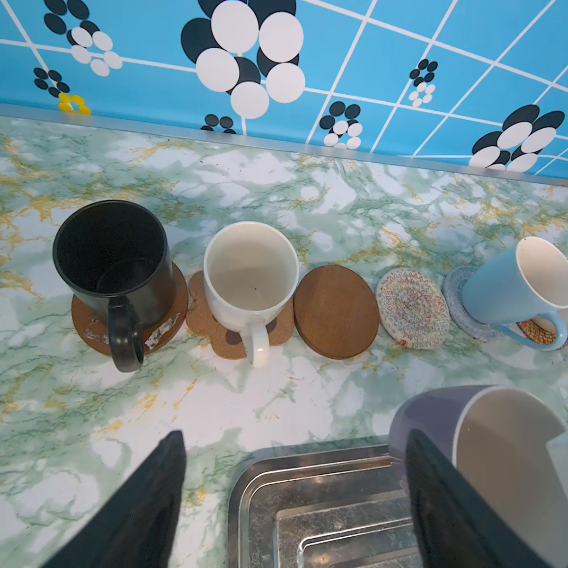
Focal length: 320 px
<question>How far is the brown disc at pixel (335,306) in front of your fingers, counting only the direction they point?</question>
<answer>approx. 26.5 cm</answer>
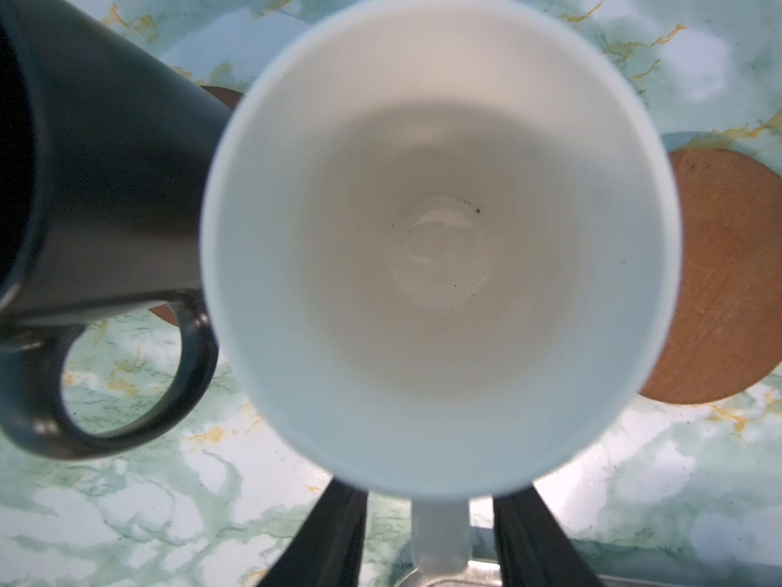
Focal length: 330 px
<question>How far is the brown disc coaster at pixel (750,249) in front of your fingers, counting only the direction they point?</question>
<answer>approx. 7.5 cm</answer>
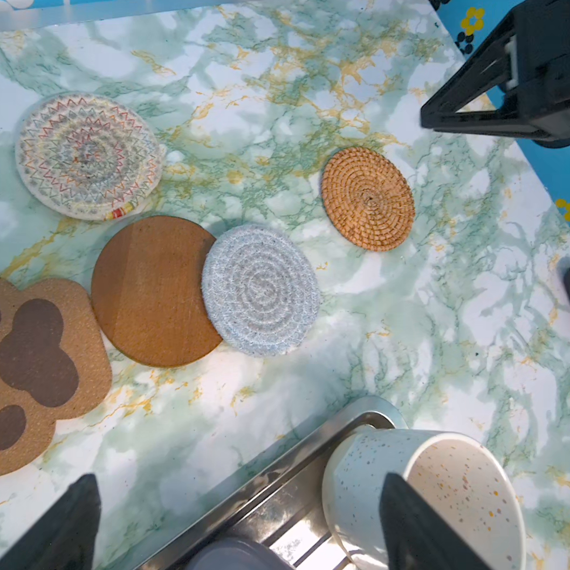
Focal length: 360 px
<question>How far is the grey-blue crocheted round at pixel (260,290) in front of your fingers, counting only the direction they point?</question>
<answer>approx. 19.9 cm</answer>
